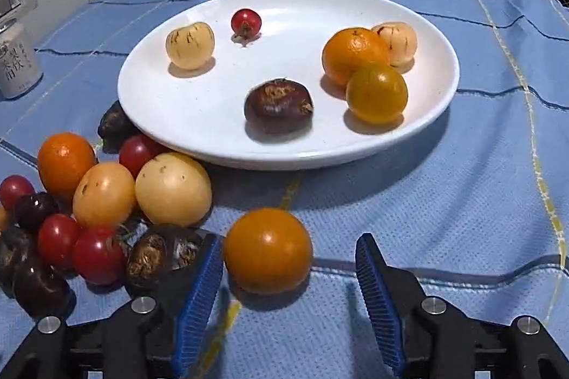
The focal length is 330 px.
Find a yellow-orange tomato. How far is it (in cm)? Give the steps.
Position in the image: (377, 92)
Edge pixels: (352, 77), (402, 111)
Size in pixels = sqrt((402 - 352)^2 + (111 - 77)^2) = 60 px
True size ≈ 3.6 cm
Distance = focal length * true size / size in pixels = 330 * 3.6 / 60 = 19.8 cm
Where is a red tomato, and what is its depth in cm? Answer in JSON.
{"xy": [58, 234], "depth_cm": 14.0}
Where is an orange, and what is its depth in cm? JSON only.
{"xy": [350, 48], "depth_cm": 21.0}
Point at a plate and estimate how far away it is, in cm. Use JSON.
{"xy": [194, 112], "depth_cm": 22.7}
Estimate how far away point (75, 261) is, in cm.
13.6
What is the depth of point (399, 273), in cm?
8.7
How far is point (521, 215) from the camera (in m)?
0.154
